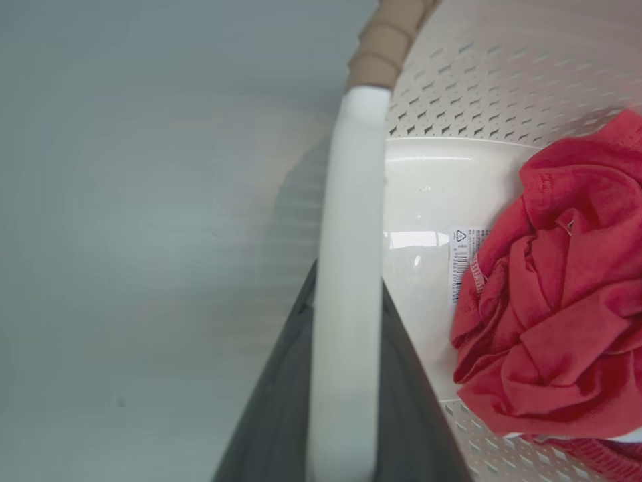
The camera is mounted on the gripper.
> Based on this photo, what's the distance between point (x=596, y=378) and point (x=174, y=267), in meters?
0.220 m.
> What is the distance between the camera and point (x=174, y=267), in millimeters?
192 mm.
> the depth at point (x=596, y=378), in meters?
0.131 m.
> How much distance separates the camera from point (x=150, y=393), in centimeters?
18.9 cm.
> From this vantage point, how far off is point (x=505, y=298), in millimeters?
172 mm.
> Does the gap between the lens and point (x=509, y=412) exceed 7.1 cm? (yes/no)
Yes.
